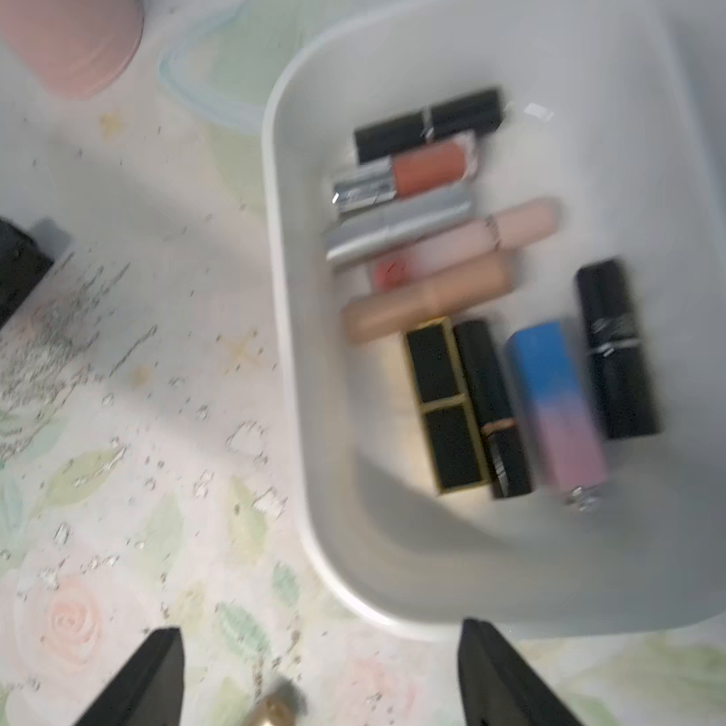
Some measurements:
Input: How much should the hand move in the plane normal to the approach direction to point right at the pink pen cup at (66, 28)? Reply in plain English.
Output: You'd move 0.156 metres left and 0.150 metres up.
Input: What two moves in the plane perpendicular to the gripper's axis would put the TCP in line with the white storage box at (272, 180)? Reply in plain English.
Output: That's 0.018 metres left and 0.076 metres up.
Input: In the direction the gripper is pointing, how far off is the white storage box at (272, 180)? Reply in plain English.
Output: 0.151 metres more.
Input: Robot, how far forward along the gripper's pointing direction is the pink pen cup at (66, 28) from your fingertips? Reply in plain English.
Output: Around 0.281 metres to go.
